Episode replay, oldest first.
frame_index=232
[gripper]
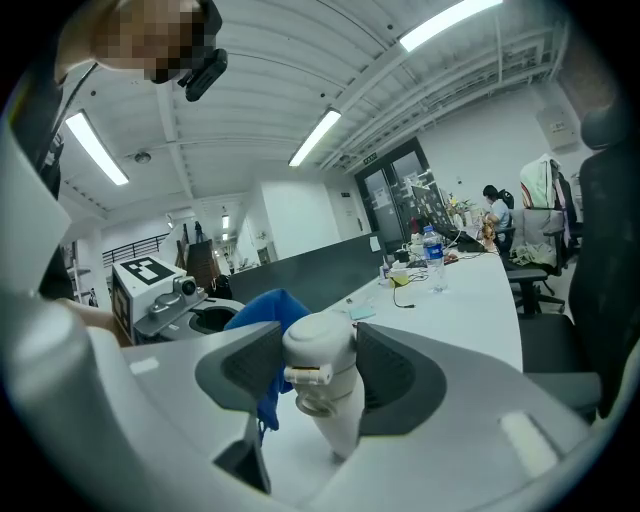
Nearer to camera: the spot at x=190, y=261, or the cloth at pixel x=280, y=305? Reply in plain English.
I'd say the cloth at pixel x=280, y=305.
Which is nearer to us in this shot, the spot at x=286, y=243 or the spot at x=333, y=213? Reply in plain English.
Pretty sure it's the spot at x=286, y=243.
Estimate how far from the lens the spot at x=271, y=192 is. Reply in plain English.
The spot at x=271, y=192 sits about 2.52 m away.
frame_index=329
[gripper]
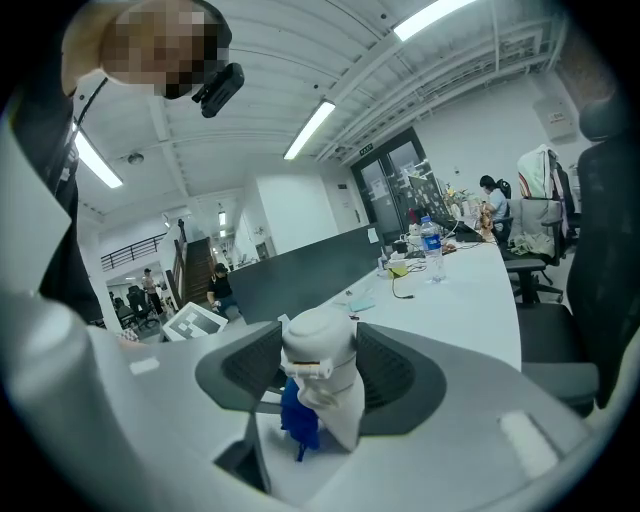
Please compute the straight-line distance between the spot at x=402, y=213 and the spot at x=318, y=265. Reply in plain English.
They're about 3.26 m apart.
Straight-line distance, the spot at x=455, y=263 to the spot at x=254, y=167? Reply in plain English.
About 2.95 m.
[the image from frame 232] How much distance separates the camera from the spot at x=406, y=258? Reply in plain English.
0.83 m or so.
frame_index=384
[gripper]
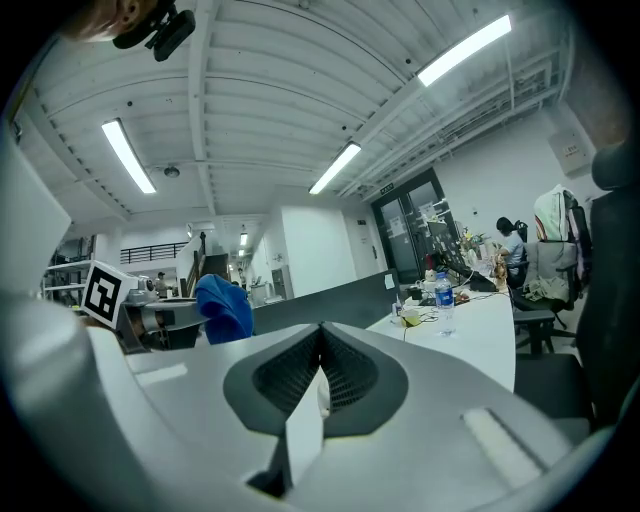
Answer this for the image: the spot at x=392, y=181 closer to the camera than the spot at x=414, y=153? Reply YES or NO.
NO
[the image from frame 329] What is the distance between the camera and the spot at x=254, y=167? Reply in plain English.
Looks like 2.37 m.
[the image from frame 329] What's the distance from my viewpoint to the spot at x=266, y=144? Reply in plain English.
About 2.24 m.
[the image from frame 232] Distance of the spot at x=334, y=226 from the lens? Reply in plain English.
Its depth is about 3.18 m.
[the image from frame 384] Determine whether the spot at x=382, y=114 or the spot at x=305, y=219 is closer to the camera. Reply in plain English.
Closer: the spot at x=382, y=114
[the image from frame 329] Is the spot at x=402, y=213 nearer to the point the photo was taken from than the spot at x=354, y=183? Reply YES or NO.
YES
